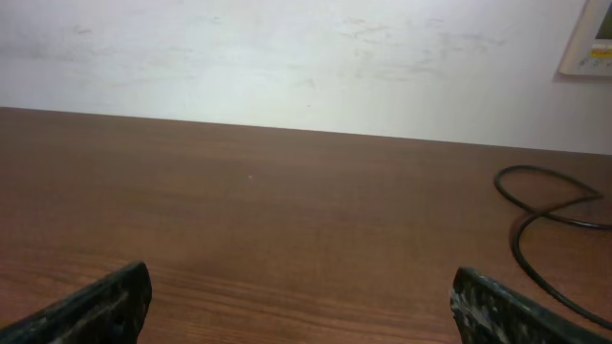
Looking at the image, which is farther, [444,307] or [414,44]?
[414,44]

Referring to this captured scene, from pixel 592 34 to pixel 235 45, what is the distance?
57.7 centimetres

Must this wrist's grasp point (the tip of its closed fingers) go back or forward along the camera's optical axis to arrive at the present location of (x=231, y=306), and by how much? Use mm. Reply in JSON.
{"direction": "forward", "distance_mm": 184}

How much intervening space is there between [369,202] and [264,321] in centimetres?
21.7

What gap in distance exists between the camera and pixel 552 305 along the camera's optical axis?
0.941 feet

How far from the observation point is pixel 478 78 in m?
0.54

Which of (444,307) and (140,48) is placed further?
(140,48)

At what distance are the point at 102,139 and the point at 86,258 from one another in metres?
0.32

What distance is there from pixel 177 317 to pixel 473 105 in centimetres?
56.8

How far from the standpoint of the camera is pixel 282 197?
0.43m

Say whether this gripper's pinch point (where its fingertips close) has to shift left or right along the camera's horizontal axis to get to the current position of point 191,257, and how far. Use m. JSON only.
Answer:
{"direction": "left", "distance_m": 0.118}

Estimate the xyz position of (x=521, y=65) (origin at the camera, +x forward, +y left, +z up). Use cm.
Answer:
(51.7, -36.6, 17.7)

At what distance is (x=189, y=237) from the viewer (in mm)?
354

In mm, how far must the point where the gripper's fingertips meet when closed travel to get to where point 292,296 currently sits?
212

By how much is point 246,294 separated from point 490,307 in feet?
0.82

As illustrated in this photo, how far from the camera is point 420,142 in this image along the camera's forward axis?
59.6 centimetres

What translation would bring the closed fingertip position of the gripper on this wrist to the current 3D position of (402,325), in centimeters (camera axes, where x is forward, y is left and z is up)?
(17.1, -8.5, -9.9)

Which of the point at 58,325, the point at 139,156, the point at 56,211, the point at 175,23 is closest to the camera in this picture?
the point at 58,325

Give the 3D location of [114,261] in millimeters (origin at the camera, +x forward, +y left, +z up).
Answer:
(320, 197, -94)

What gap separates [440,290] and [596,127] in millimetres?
501

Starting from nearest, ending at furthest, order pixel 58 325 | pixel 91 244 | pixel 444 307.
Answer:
pixel 58 325 < pixel 444 307 < pixel 91 244

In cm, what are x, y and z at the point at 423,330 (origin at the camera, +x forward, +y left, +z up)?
(26.3, -10.2, -13.6)

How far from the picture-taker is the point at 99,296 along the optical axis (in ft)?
0.24

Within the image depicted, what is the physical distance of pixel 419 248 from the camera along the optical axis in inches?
13.68

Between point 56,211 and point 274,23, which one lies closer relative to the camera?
point 56,211

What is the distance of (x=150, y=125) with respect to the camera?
63.6 cm

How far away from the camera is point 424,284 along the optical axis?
0.30m
